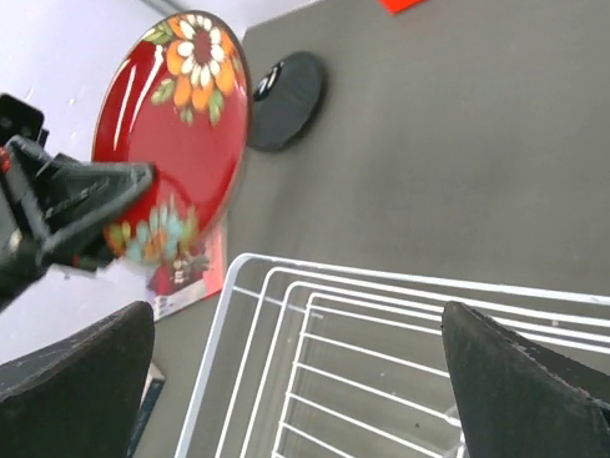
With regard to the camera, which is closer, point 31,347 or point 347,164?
point 347,164

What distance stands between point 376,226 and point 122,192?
0.263 metres

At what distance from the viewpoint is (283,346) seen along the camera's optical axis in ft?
1.758

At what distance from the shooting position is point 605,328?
1.077 feet

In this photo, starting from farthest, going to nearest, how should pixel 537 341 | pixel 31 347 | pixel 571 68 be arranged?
pixel 31 347, pixel 571 68, pixel 537 341

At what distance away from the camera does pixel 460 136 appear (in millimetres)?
466

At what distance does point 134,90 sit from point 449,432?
34.8 cm

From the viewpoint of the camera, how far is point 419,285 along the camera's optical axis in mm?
444

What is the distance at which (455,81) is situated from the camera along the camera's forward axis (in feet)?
1.613

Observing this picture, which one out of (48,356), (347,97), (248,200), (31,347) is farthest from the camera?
(31,347)

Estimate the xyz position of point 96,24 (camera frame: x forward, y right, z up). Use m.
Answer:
(0.760, -0.321, 0.315)

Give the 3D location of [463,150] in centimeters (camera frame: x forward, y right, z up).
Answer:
(45.8, 14.9, 7.3)

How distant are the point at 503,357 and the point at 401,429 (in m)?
0.339

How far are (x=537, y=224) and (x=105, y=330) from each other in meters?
0.359

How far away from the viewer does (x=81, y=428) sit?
98 mm

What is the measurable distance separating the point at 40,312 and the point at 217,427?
361 mm

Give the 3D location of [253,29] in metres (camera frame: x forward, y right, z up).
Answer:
(0.833, -0.086, 0.336)

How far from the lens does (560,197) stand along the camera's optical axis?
0.380 metres

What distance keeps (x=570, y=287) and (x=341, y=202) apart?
25.9 centimetres

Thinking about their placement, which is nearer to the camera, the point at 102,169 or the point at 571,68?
the point at 102,169

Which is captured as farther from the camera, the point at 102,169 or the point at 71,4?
the point at 71,4

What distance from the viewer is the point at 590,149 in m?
0.376

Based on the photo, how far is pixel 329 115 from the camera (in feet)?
2.012
